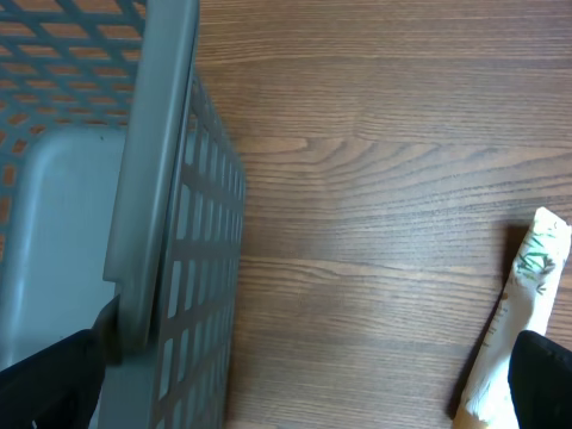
A string stretched from the surface at (393, 80) to the surface at (449, 140) would measure 8.2 cm.
From the lens, the surface at (378, 99) is about 38.7 cm away.
As the crow flies, the surface at (510, 343) to the surface at (35, 259) is 45.7 cm.
The surface at (470, 230) lies at roughly 36.2 cm from the camera.
The camera sees the surface at (290, 410) at a depth of 36.6 cm.
Looking through the camera, the surface at (449, 140) is about 37.3 cm away.
